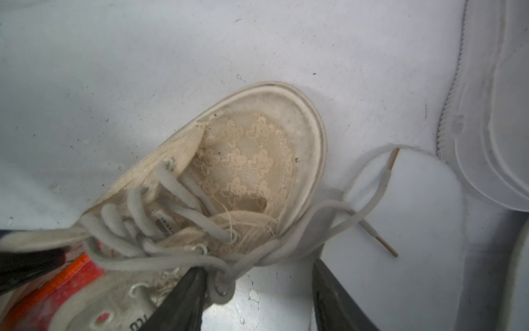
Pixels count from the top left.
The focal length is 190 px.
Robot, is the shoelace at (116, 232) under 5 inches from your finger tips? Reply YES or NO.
YES

